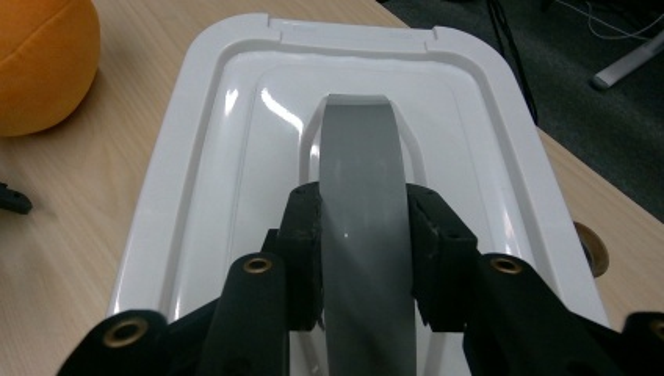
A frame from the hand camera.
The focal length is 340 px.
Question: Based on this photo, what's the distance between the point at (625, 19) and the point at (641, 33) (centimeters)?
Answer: About 11.2cm, straight-line.

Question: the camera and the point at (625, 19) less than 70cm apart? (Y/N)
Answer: N.

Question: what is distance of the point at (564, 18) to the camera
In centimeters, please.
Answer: Depth: 155.5cm.

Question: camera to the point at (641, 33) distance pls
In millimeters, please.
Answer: The point at (641, 33) sits about 1522mm away.

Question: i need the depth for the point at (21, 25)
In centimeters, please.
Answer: The point at (21, 25) sits about 22.4cm away.

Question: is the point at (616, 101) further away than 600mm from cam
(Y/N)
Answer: Y.

